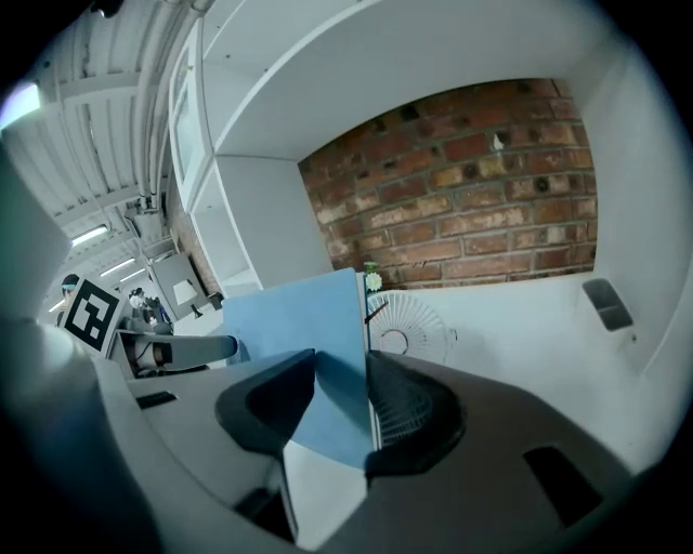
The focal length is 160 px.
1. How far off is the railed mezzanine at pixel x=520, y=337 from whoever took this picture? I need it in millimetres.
I can't answer that: there isn't a railed mezzanine in the photo.
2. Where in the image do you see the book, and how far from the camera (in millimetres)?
x=298, y=320, 110 millimeters
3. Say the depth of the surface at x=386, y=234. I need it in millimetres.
The distance from the camera to the surface at x=386, y=234 is 440 millimeters.
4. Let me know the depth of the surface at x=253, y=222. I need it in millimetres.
From the viewpoint of this photo, the surface at x=253, y=222 is 285 millimeters away.
